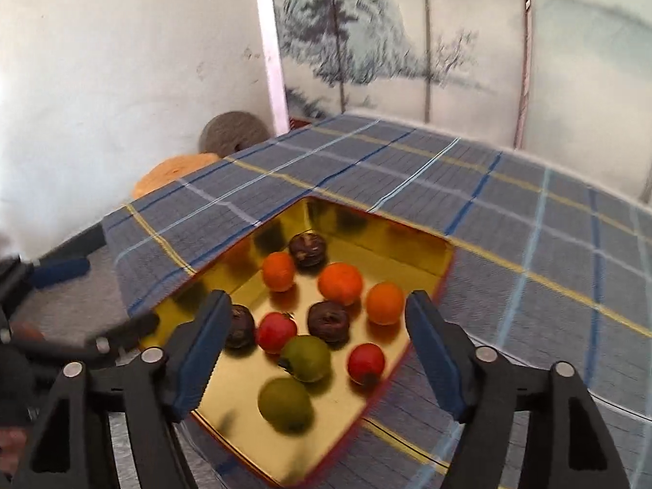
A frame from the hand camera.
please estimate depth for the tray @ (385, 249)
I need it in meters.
0.299

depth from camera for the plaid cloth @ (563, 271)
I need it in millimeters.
249

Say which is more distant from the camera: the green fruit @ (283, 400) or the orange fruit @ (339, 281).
orange fruit

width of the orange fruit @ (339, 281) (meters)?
0.038

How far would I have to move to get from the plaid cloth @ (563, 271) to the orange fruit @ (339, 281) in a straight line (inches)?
10.3

